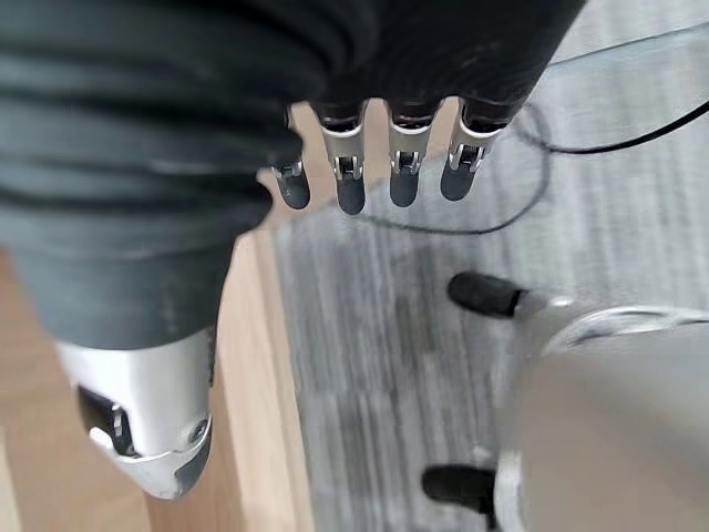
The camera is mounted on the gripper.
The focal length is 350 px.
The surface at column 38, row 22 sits 1.3 inches from the camera.
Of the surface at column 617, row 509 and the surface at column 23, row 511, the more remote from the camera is the surface at column 23, row 511.
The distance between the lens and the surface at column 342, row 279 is 26.4 inches.
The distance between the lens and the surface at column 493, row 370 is 23.2 inches.
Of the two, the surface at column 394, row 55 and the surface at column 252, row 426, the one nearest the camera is the surface at column 394, row 55.
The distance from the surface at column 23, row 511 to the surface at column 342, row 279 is 20.0 inches.
